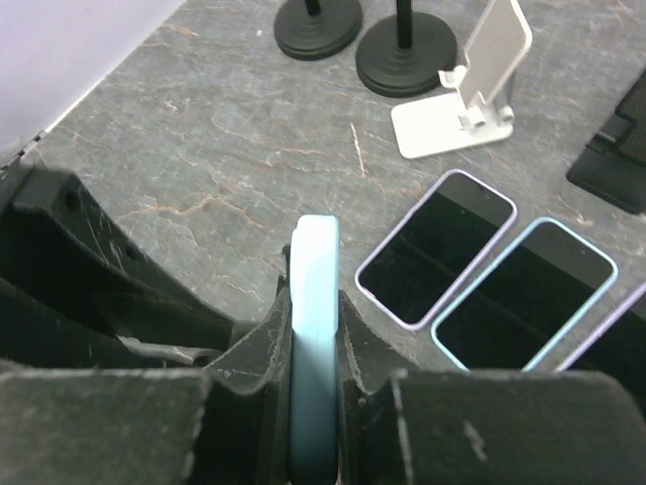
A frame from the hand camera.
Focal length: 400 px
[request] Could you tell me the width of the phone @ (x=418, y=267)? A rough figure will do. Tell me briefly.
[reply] Looks like 0.08 metres.
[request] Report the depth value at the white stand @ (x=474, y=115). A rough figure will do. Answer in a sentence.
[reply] I'd estimate 0.35 metres.
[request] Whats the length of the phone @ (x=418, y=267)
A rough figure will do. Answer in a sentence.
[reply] It's 0.15 metres long.
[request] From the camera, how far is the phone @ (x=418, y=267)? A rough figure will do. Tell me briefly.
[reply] 0.35 metres, roughly.
